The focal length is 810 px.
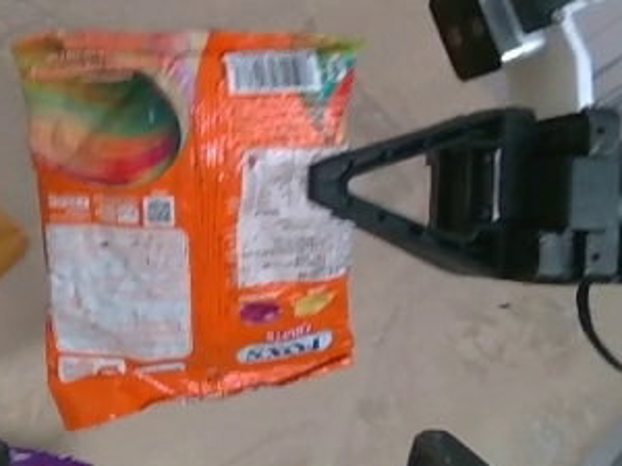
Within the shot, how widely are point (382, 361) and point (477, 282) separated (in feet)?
0.414

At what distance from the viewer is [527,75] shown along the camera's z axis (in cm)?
34.3

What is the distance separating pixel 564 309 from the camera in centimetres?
68.1

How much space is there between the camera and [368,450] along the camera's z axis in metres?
0.514

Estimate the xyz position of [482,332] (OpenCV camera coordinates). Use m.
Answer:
(0.123, 0.072, 0.616)

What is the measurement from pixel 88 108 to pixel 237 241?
0.077 meters

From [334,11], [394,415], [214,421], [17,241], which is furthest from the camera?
[334,11]

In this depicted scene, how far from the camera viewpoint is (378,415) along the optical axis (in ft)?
1.743

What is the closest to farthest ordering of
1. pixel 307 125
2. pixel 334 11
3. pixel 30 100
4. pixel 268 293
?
1. pixel 30 100
2. pixel 307 125
3. pixel 268 293
4. pixel 334 11

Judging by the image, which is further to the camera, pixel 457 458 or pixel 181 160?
pixel 181 160

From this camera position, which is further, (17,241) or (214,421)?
(214,421)

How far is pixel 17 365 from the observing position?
410 mm

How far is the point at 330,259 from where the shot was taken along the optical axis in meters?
0.333

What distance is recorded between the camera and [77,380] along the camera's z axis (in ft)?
1.103

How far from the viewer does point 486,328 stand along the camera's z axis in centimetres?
62.1

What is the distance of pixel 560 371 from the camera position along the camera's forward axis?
2.121 feet

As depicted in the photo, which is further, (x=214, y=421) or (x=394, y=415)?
(x=394, y=415)

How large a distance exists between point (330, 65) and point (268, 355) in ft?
0.412

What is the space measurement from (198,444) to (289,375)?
0.374 ft

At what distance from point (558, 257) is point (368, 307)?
0.266 m

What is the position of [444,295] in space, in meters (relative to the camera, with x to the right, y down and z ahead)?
(0.096, 0.045, 0.612)

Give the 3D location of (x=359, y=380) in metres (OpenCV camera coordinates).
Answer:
(0.030, 0.094, 0.535)
